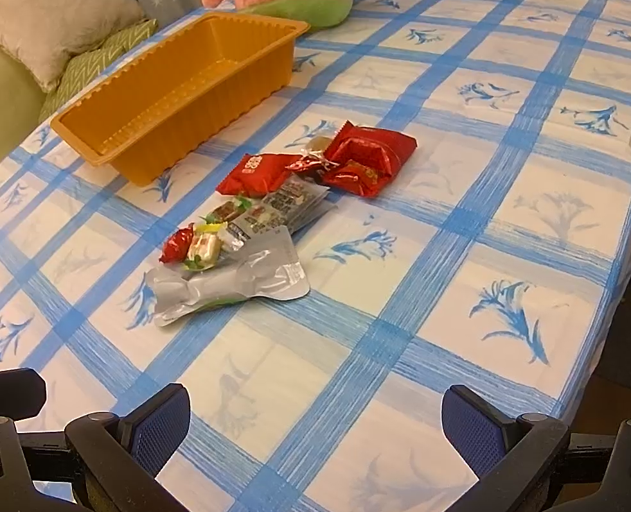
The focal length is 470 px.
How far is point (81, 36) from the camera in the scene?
1196mm

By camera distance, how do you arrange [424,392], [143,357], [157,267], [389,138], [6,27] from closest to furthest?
1. [424,392]
2. [143,357]
3. [157,267]
4. [389,138]
5. [6,27]

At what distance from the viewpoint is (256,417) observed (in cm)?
27.0

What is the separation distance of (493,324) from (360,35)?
456 mm

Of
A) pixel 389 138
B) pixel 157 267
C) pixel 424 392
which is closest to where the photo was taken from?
pixel 424 392

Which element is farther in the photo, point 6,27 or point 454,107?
point 6,27

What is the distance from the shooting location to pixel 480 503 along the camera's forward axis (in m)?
0.06

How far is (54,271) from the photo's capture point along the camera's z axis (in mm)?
419

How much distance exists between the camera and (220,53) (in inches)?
24.27

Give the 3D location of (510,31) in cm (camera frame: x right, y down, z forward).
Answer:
(23.9, -28.0, 51.3)

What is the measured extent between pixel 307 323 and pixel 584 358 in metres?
0.17

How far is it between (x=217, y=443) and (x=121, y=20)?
4.724 feet

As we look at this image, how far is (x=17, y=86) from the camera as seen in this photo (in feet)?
3.97

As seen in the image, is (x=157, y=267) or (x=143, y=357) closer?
(x=143, y=357)

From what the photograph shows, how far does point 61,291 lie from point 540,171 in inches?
16.62

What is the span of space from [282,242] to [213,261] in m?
0.06

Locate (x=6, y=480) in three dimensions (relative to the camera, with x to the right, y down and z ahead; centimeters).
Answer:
(-5.0, 3.5, 5.9)

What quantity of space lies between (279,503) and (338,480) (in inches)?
1.35

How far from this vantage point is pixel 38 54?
3.741ft

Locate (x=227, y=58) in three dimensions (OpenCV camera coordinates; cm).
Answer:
(-12.0, -27.2, 61.4)

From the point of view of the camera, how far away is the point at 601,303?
0.842 feet

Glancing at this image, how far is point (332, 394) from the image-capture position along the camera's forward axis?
0.27 m

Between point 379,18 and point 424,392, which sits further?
point 379,18
